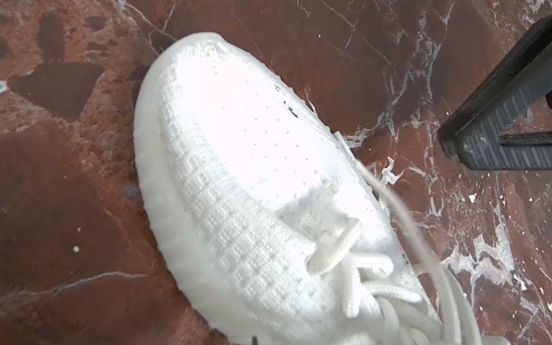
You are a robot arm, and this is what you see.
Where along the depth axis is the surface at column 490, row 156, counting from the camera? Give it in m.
0.169 m
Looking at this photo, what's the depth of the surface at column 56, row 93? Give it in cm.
14.9 cm
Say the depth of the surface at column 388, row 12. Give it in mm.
272 mm
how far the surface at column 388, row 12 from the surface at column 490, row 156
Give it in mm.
143 mm
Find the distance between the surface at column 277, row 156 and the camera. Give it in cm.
16.0 cm
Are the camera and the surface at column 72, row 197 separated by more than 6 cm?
Yes
